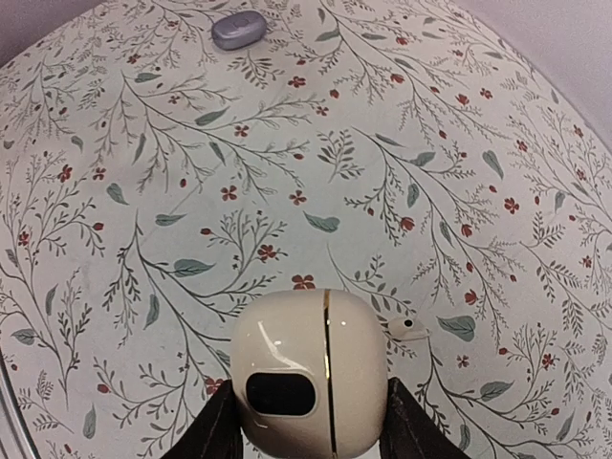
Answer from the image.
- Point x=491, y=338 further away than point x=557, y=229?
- No
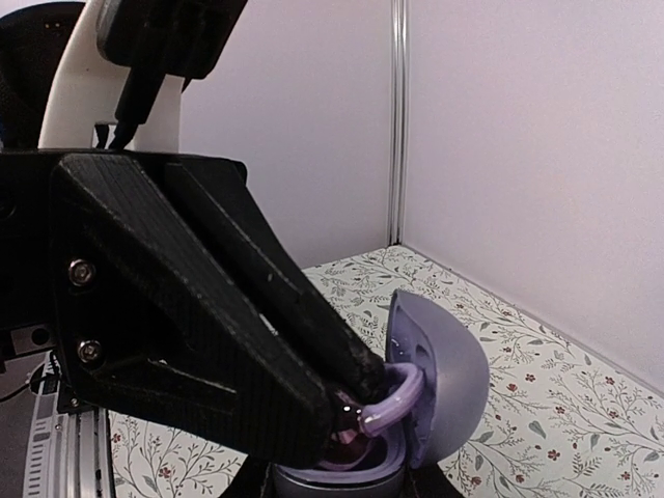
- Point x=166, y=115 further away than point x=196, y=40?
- Yes
